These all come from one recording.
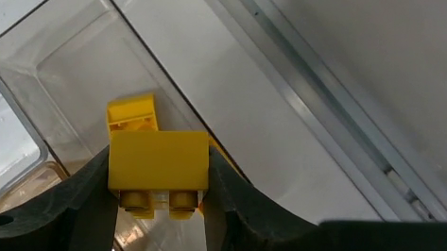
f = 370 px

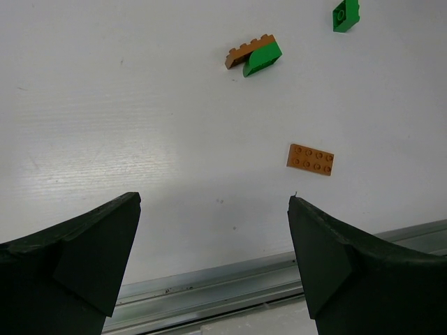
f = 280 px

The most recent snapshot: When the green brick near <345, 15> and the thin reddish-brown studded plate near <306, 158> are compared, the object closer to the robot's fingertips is the thin reddish-brown studded plate.
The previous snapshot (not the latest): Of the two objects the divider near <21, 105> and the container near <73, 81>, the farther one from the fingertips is the container.
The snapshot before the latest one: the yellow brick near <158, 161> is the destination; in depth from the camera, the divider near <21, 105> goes closer
